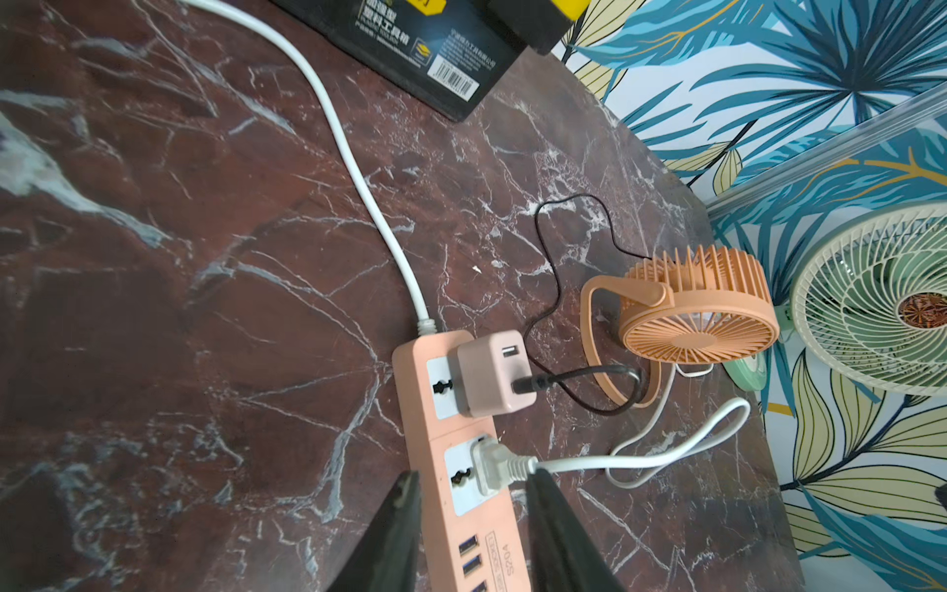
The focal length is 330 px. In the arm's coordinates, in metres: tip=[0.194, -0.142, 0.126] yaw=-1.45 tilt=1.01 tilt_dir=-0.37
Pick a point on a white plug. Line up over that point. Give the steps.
White plug: at (489, 463)
Where the gripper would land: (339, 459)
Gap right in the image ≈ 0.073 m
Gap up in the image ≈ -0.003 m
Image right, in the arm's axes = (cos(yaw), sin(yaw)) = (cos(-1.45), sin(-1.45)) = (0.121, -0.993)
Image up, in the arm's axes = (-sin(yaw), cos(yaw)) = (0.993, 0.121)
Move = gap right * image right + gap up * image up = 0.073 * (0.121, -0.993) + (-0.003) * (0.993, 0.121) = (0.006, -0.073) m
Goal = tip + move = (0.194, -0.142) + (0.006, -0.073) = (0.200, -0.215) m
Length of the move = sqrt(0.006^2 + (-0.073)^2) = 0.073 m
Already lined up (within 0.02 m)? 0.073 >= 0.02, so no
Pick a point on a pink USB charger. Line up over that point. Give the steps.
Pink USB charger: at (492, 380)
Where the gripper would land: (339, 459)
Gap right in the image ≈ 0.055 m
Gap up in the image ≈ 0.038 m
Image right, in the arm's axes = (cos(yaw), sin(yaw)) = (cos(-1.45), sin(-1.45)) = (0.121, -0.993)
Image up, in the arm's axes = (-sin(yaw), cos(yaw)) = (0.993, 0.121)
Move = gap right * image right + gap up * image up = 0.055 * (0.121, -0.993) + 0.038 * (0.993, 0.121) = (0.044, -0.050) m
Goal = tip + move = (0.194, -0.142) + (0.044, -0.050) = (0.238, -0.192) m
Length of the move = sqrt(0.044^2 + (-0.050)^2) = 0.067 m
Already lined up (within 0.02 m)? 0.067 >= 0.02, so no
